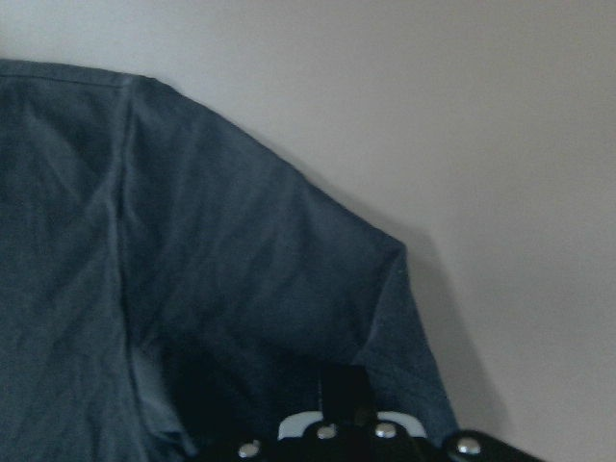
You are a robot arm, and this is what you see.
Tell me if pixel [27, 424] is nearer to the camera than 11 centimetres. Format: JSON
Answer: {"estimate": false}
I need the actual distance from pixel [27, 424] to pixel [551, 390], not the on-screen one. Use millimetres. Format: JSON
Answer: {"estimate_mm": 244}
